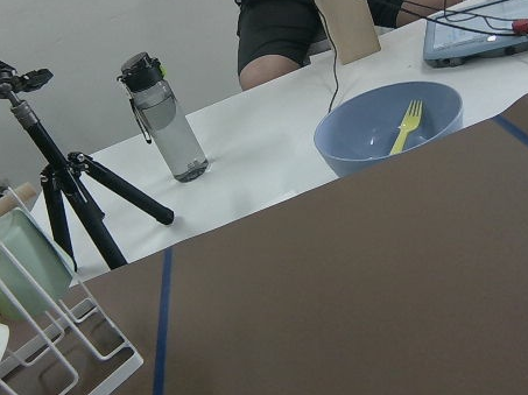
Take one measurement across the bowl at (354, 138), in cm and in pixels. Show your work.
Physical size ≈ 19.1 cm
Edges: (318, 148), (457, 93)
Size in the image = √((457 - 318)² + (148 - 93)²) = 149 px
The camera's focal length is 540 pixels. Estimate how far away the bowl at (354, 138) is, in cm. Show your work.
Depth = focal length × physical size / size in the image = 540 × 19.1 / 149 = 69.2 cm
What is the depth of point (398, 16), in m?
1.359
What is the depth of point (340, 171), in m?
0.662
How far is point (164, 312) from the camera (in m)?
0.520
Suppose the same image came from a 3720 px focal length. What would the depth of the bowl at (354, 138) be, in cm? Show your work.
Depth = focal length × physical size / size in the image = 3720 × 19.1 / 149 = 476.9 cm
